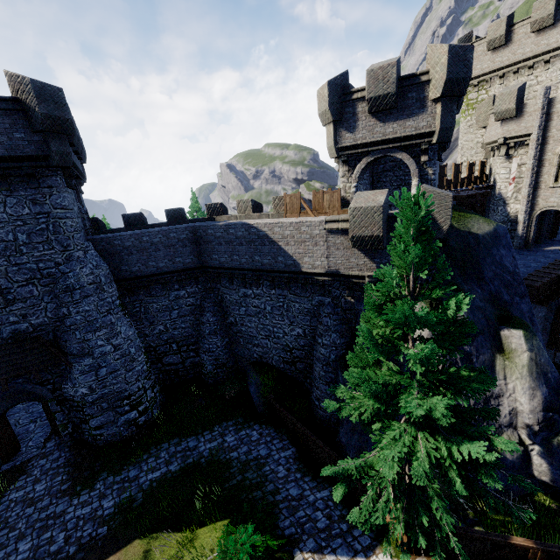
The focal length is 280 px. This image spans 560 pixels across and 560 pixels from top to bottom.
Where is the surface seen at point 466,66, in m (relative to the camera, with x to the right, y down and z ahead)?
(7.97, -9.13, 11.95)

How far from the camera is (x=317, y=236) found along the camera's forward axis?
13.2 meters

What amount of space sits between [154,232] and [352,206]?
11.4 metres

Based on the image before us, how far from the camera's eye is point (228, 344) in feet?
62.1

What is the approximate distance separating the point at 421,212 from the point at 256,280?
10.8 m

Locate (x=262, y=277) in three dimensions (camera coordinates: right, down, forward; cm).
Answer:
(-104, -13, 1619)

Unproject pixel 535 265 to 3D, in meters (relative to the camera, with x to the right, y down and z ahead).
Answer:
(16.84, -0.95, 18.42)

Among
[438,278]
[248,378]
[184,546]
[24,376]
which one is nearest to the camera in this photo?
[438,278]

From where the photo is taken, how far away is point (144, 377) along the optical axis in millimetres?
16219

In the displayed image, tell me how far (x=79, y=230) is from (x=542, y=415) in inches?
863

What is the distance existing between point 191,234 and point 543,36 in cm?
3024

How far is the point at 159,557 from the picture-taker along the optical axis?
9.91 meters

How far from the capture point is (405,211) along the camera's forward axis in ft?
22.5

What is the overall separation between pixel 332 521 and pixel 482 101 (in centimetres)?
3118

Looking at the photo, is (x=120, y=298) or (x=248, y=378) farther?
(x=248, y=378)

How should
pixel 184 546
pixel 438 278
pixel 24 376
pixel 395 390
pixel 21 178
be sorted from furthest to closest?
pixel 24 376, pixel 21 178, pixel 184 546, pixel 395 390, pixel 438 278

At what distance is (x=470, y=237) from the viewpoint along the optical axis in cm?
1336

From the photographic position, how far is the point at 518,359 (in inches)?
456

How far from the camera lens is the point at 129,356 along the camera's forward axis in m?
15.3

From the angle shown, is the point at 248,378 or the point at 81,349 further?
the point at 248,378

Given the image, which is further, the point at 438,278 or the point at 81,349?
the point at 81,349

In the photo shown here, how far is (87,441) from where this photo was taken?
1525 centimetres

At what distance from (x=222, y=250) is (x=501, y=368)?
14508 millimetres
